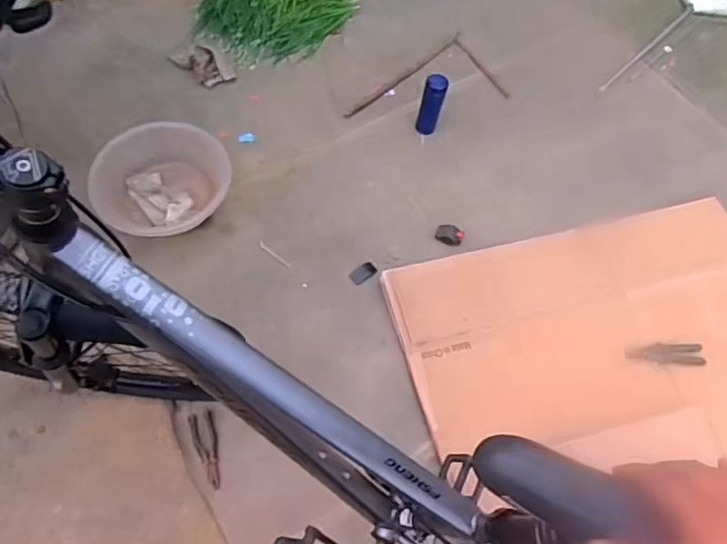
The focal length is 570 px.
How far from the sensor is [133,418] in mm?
1198

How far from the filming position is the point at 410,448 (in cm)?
120.7

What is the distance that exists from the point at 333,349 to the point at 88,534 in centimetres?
61.4

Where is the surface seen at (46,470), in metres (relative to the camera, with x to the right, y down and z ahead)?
(-0.661, 0.414, 1.189)

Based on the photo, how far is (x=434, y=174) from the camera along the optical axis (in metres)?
1.563

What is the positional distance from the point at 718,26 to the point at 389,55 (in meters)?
1.075

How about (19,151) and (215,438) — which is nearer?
(19,151)

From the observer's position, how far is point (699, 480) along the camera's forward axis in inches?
16.04

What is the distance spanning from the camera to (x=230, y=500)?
3.836ft

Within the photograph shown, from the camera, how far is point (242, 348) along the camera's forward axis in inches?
23.00

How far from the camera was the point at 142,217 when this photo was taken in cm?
145.2

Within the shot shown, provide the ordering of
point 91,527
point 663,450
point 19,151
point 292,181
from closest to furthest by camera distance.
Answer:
1. point 19,151
2. point 91,527
3. point 663,450
4. point 292,181

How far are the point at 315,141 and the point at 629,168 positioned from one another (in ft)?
3.254

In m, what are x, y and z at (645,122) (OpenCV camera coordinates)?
(0.877, -0.465, 1.776)

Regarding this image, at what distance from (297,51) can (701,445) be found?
148.4cm

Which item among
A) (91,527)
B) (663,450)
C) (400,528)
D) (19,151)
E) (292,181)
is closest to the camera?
(19,151)

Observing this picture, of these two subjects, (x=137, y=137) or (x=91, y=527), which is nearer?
(x=91, y=527)

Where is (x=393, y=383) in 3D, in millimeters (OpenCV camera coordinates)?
(67, 253, 1293)

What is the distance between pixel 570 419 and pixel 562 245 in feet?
1.331

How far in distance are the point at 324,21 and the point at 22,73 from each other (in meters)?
0.871

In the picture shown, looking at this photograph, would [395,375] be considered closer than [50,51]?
Yes

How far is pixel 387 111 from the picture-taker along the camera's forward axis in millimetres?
1631

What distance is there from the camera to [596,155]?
1844 millimetres
